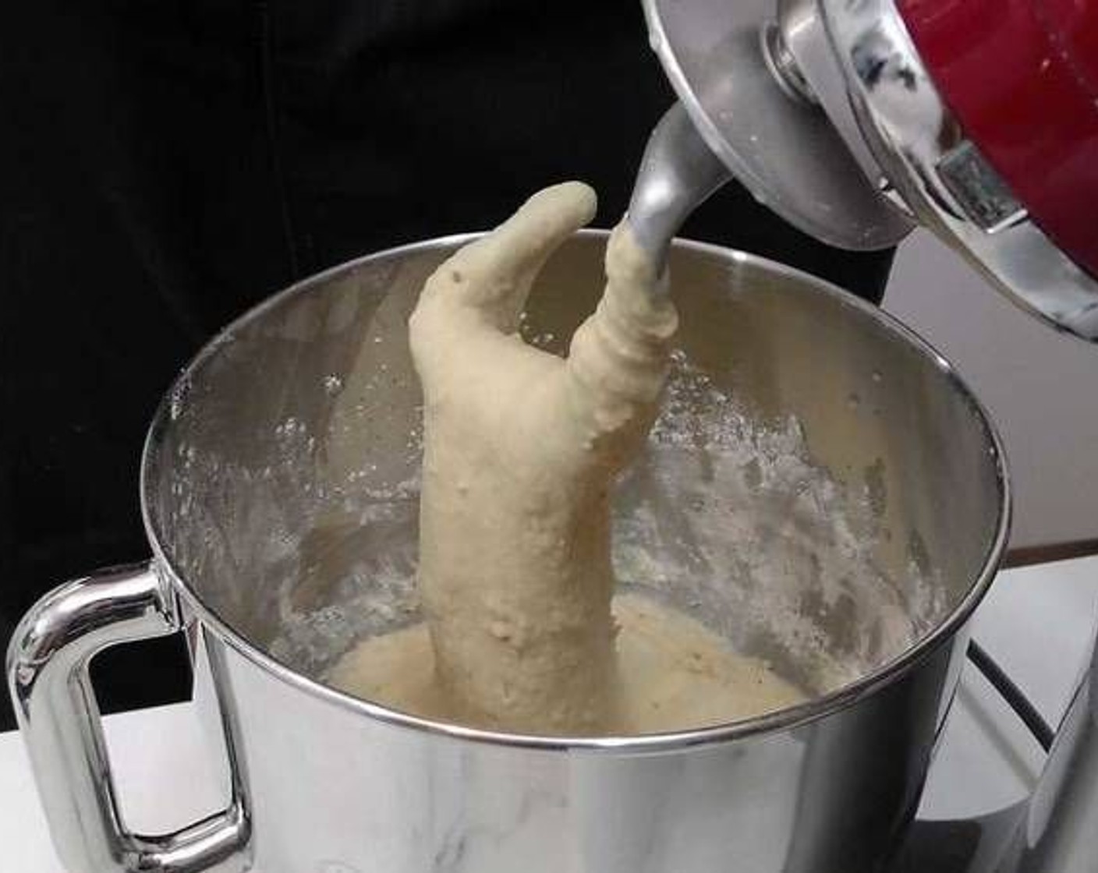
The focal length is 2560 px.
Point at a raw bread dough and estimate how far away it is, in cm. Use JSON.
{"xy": [540, 507], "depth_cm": 71.0}
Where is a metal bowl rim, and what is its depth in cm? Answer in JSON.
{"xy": [595, 743], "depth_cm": 58.8}
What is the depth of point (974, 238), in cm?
53.1
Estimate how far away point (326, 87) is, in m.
0.842
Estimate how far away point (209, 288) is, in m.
0.912
